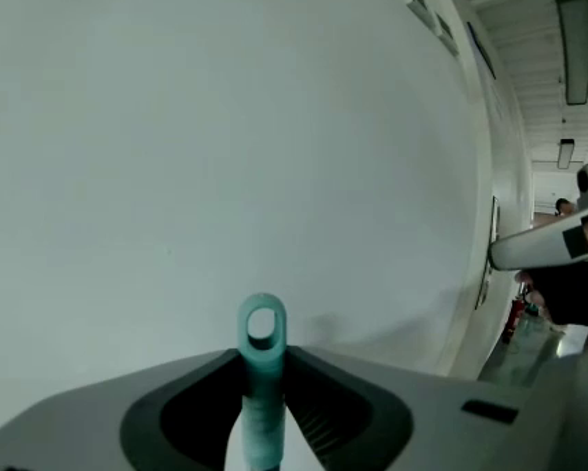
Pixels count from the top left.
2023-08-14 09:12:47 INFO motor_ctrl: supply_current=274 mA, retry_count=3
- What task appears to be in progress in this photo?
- Holding a teal object with a looped end
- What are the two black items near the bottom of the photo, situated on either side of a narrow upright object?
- Gripper fingers
- farther from camera: the surface at (240, 91) or the surface at (340, 328)? Format: JSON
- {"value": "surface at (340, 328)"}
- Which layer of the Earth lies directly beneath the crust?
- The mantle lies directly beneath the Earth's crust.
- I need to know which of the surface at (398, 128) and the spot @ (260, 416) is farther from the camera. Format: JSON
- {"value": "surface at (398, 128)"}
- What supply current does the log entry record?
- The log entry records a supply current of 274 mA.
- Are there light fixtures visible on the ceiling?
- Yes, light fixtures are visible on the ceiling.
- Give the depth of the spot @ (167, 126) relative to the camera. Report lengths in metres. Roughly is fine. Format: JSON
- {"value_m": 0.11}
